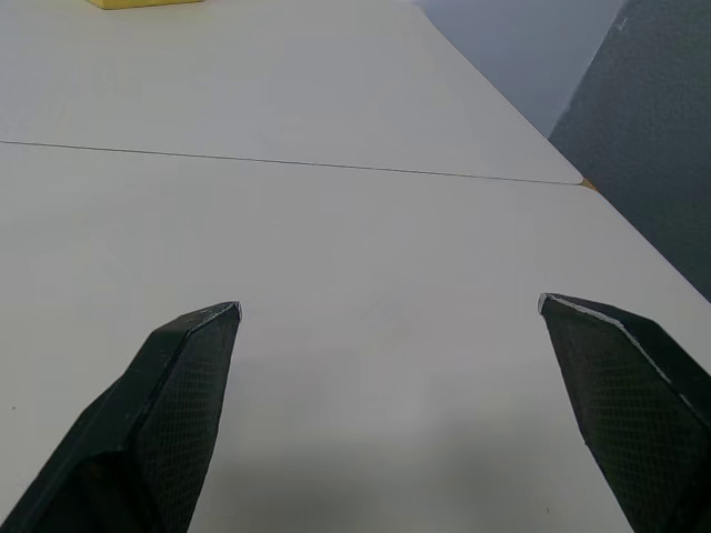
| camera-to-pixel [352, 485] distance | 11.9 cm |
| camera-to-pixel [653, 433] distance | 6.5 cm |
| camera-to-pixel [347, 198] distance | 22.8 cm |
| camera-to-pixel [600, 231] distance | 25.2 cm |
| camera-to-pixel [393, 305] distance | 17.4 cm |
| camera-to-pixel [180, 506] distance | 6.9 cm |
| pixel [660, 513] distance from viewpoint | 6.4 cm |
